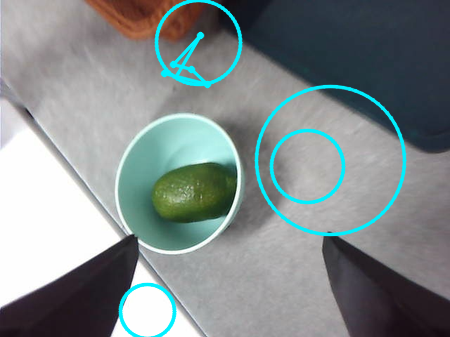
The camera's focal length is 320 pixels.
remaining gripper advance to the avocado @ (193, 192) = 134mm
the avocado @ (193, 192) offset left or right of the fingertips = left 31mm
